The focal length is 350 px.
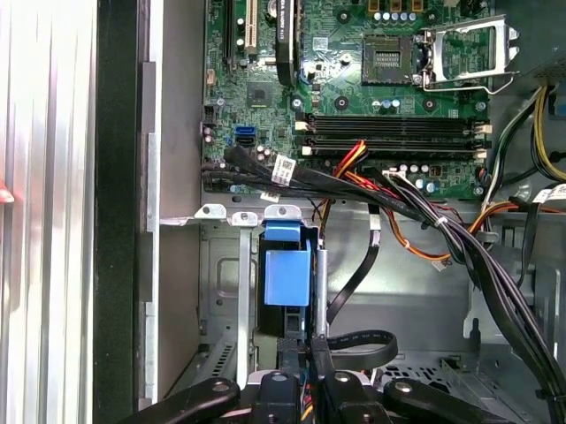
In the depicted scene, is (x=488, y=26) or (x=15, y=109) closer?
(x=488, y=26)

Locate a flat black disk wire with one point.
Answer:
(363,340)

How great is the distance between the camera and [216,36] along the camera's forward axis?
302 mm

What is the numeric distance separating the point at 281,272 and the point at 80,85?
0.291m

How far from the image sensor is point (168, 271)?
9.21 inches

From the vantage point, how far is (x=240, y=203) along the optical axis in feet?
1.027

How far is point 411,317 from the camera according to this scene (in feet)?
1.045

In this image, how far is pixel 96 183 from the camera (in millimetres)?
151

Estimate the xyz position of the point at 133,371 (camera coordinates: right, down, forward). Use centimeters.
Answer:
(-6.5, 6.9, 15.3)

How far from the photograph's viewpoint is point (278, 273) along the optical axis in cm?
16.5

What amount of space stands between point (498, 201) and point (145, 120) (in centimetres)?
29.2

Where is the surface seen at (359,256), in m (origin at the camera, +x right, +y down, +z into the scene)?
(0.071, 0.037, 0.319)

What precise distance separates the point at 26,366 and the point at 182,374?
0.190 metres

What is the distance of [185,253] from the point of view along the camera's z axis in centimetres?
27.3

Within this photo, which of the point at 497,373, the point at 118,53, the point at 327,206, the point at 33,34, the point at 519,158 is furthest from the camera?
the point at 33,34

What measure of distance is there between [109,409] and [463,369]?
0.936 ft

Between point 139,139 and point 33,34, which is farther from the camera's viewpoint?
point 33,34

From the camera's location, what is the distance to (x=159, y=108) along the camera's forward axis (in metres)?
0.156
